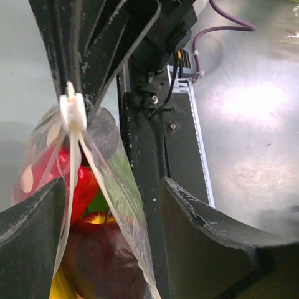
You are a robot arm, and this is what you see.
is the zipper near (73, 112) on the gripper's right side No.
